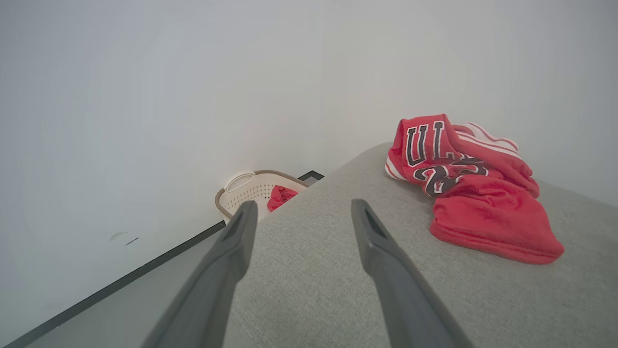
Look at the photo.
the point at (329, 289) ↔ the point at (152, 262) distance (meters): 0.62
distance the point at (392, 71) to the point at (316, 157) (meters): 0.46
range to the point at (412, 284) (meters): 0.06
farther from lens, the point at (329, 289) or the point at (87, 180): point at (87, 180)
camera-to-point at (316, 157) distance (meters): 1.03
depth at the point at (152, 262) (meters): 0.64
the point at (392, 71) distance from lens (meters): 0.69
depth to the point at (163, 119) (meters): 0.52
